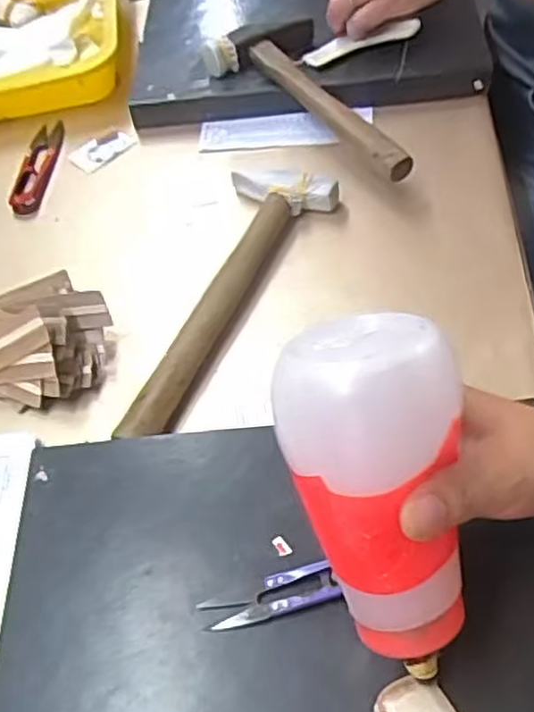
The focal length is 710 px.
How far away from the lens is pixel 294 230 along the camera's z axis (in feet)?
1.77

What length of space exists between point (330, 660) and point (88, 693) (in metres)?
0.12

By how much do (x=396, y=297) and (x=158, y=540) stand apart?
0.23 m

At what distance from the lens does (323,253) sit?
522mm

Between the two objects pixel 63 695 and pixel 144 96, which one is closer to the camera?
pixel 63 695

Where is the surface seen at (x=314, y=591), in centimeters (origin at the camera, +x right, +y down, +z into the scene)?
(2.3, 11.5, 33.0)

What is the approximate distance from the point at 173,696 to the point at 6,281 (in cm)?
37.0

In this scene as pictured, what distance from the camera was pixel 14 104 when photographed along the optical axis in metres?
0.68

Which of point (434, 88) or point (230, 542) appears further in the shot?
point (434, 88)

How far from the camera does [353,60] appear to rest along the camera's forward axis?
2.016 feet

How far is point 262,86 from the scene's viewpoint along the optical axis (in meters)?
0.62

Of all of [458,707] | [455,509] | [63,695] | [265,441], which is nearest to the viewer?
[455,509]

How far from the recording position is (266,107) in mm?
632

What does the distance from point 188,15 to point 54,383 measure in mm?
425

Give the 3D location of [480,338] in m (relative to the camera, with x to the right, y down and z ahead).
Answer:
(0.139, -0.010, 0.454)

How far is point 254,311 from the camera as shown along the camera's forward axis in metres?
0.49

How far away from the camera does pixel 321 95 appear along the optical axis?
59.1 centimetres

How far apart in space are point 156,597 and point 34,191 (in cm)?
38.1

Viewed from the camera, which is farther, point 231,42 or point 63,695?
point 231,42

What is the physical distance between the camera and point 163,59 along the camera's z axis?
67.9 cm

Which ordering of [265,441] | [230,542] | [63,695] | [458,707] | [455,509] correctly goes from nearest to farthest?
1. [455,509]
2. [458,707]
3. [63,695]
4. [230,542]
5. [265,441]

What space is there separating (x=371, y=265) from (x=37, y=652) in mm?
326

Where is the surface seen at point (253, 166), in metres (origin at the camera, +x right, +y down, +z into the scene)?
(-0.008, -0.141, 0.579)
